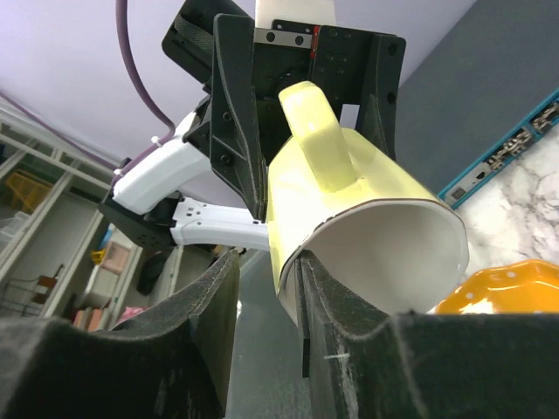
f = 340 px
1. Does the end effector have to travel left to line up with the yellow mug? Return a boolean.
false
